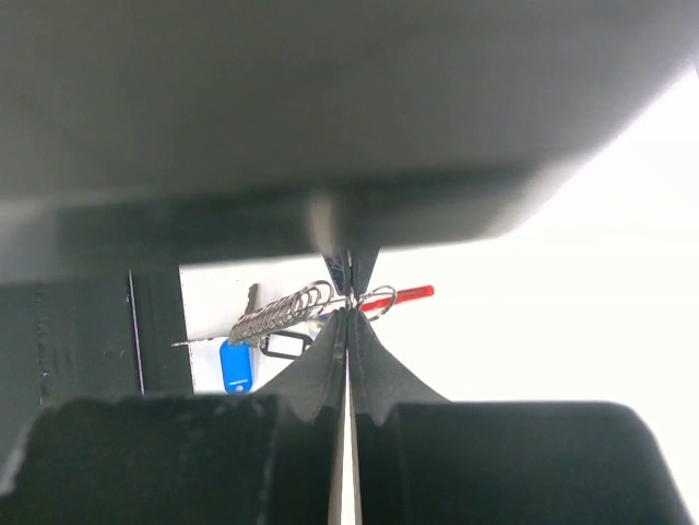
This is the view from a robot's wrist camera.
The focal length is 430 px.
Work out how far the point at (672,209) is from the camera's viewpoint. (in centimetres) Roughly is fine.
Approx. 52 centimetres.
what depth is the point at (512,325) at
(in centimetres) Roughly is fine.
Approx. 42 centimetres.
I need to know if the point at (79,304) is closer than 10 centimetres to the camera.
No.
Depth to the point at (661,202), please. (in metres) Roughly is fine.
Approx. 0.52 metres.
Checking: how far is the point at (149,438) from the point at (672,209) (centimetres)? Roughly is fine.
Approx. 65 centimetres.
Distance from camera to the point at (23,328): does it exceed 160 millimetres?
Yes.
